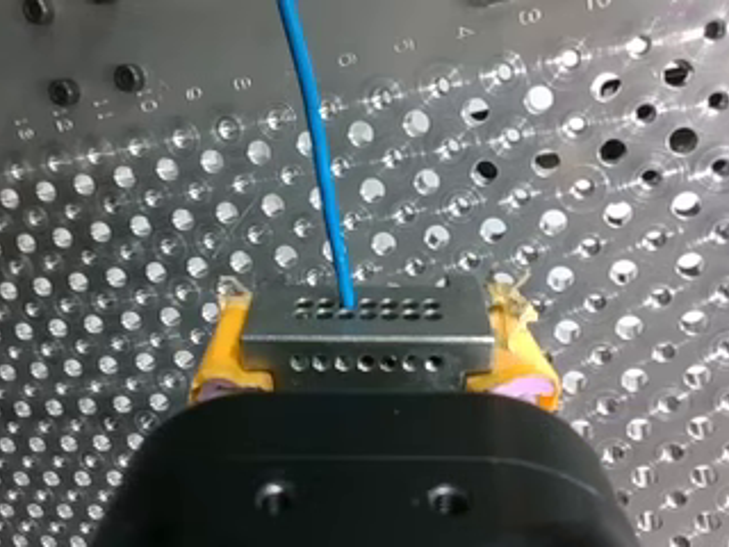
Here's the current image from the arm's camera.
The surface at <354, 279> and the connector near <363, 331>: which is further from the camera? surface at <354, 279>
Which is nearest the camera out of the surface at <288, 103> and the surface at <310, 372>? surface at <310, 372>
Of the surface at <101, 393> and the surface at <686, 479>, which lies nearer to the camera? surface at <686, 479>
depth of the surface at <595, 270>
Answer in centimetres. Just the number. 23.4
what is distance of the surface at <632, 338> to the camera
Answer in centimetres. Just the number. 23.9
